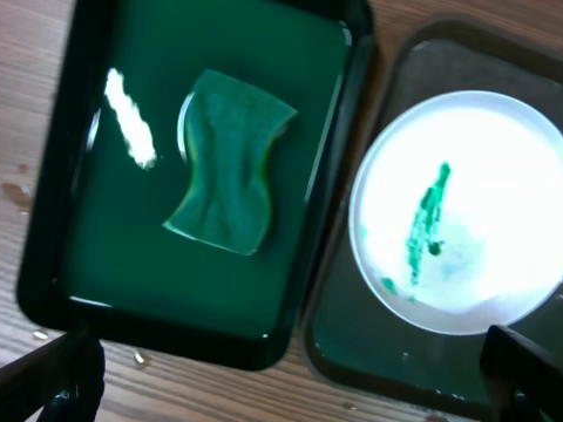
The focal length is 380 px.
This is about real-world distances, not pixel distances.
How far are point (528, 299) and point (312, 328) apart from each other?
6.82 inches

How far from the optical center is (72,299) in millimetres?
289

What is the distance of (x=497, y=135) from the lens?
28.6 cm

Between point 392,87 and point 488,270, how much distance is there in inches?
6.56

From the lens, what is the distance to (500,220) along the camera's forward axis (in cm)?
30.1

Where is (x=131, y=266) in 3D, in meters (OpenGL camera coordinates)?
(-0.113, -0.042, -0.290)

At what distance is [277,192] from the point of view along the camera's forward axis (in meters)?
0.291

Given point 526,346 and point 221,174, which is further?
point 221,174

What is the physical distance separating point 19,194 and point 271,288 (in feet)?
0.651

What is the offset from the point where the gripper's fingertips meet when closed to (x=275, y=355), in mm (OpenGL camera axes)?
(-6, -69, -176)

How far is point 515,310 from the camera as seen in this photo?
11.61 inches

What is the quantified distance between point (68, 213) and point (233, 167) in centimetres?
13.0

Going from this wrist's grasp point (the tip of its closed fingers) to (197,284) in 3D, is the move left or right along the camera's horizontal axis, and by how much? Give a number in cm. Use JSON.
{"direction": "left", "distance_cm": 6.6}

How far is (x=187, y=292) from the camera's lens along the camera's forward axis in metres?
0.294

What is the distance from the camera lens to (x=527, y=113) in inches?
10.82

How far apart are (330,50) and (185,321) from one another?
0.233m

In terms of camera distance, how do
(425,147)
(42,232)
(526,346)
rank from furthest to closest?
(425,147), (42,232), (526,346)

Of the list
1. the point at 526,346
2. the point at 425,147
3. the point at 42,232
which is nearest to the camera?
the point at 526,346

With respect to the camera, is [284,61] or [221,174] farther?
[284,61]

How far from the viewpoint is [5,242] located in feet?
0.932

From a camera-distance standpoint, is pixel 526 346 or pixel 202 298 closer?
pixel 526 346

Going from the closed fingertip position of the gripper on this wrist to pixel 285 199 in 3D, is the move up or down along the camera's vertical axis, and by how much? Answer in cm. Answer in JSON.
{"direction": "up", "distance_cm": 4.2}

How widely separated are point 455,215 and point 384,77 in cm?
12.1

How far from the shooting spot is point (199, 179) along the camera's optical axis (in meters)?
0.260

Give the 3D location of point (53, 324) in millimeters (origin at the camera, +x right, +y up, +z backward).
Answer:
(-157, -78, -264)

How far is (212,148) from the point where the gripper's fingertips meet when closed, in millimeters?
186

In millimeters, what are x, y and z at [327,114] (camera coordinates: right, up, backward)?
(35, 73, -286)
